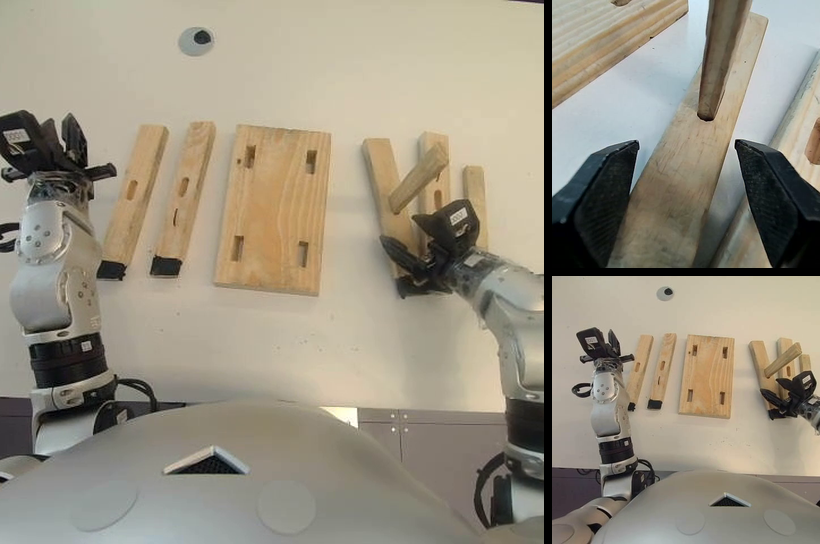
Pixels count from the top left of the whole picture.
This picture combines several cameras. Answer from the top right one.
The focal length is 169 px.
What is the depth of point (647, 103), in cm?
13.2
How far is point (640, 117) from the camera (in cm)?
12.6
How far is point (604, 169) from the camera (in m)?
0.064
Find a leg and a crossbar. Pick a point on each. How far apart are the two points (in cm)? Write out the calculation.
Leg: pixel (681, 190), depth ≈ 8.8 cm
Crossbar: pixel (723, 50), depth ≈ 6.5 cm
Offset in the image plane ≈ 6.2 cm
Depth offset = 8.8 - 6.5 = 2.3 cm
Total distance = √(offset in the image plane² + depth offset²) = √(6.2² + 2.3²) = 6.6 cm
